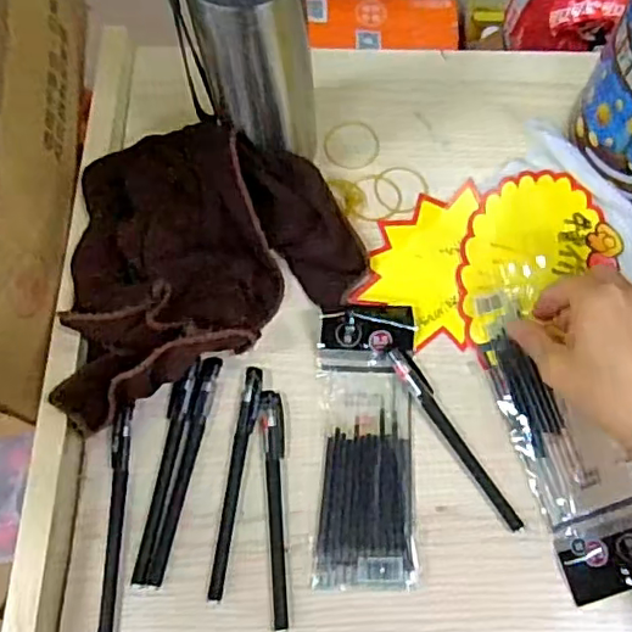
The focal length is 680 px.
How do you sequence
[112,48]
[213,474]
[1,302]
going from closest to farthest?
[1,302]
[213,474]
[112,48]

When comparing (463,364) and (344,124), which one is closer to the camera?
(463,364)

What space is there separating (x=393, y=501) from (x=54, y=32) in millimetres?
382

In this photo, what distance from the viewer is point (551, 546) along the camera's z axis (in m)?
0.417

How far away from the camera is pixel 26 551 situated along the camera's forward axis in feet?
1.335

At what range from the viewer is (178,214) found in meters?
0.437

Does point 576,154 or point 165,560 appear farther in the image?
point 576,154

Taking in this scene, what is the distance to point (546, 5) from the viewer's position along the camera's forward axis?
67.9cm

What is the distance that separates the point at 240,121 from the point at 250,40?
7.1cm

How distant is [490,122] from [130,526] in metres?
0.384

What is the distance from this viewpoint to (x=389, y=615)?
410mm

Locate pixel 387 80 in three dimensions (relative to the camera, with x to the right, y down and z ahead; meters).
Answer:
(0.058, -0.188, 0.532)

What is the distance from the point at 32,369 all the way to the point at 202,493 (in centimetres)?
13.0

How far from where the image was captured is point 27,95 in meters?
0.426

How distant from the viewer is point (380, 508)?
0.432 meters

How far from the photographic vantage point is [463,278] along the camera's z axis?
47.2cm

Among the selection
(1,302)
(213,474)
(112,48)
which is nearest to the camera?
(1,302)

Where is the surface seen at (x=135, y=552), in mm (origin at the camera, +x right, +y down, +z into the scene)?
(-108, 142, 430)

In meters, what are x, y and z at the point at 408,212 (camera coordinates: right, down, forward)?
(0.069, -0.077, 0.492)

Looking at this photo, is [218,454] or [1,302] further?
[218,454]

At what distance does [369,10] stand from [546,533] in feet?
2.525

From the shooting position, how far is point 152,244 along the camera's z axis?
43.6 centimetres

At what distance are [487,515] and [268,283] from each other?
0.674 feet
